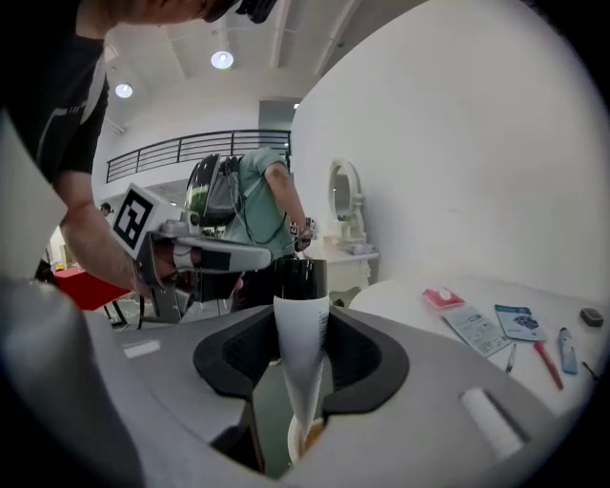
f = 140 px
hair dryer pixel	Not visible.
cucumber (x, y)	Cucumber not found.
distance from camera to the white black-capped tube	8.0 cm.
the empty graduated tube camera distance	Not in the image.
